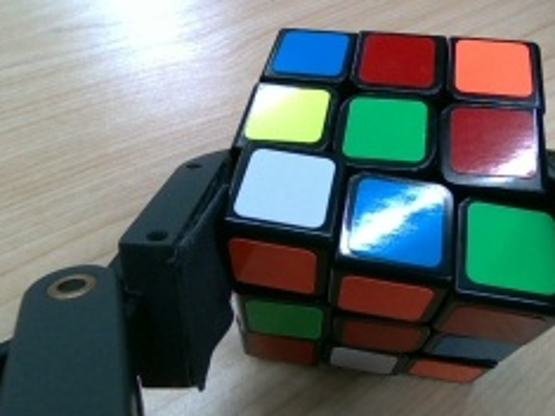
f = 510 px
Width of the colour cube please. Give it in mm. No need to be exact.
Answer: 52 millimetres
